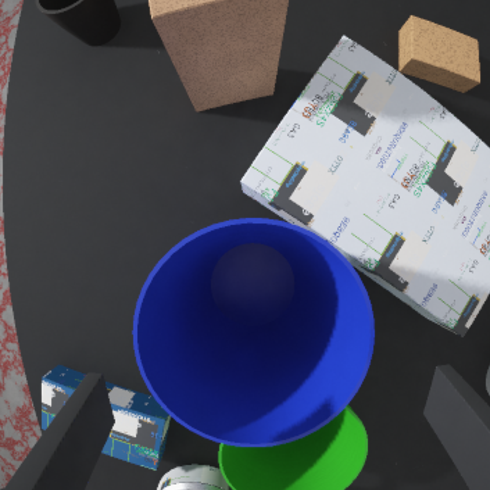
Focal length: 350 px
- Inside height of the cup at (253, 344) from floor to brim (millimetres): 140
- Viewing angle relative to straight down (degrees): 3
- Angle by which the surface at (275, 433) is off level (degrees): 85
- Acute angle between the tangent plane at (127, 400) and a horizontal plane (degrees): 89
